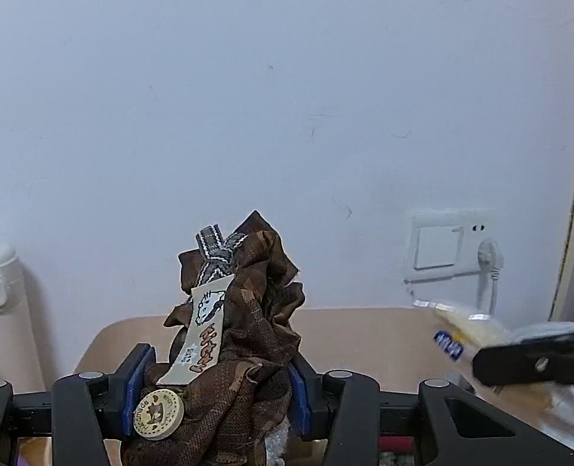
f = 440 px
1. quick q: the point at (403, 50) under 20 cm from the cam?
Nope.
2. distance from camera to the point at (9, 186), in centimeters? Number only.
33.7
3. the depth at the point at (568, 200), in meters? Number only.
0.671
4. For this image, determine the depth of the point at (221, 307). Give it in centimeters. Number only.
14.0
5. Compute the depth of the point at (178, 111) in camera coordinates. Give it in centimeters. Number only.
38.5
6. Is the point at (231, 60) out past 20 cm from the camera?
Yep.
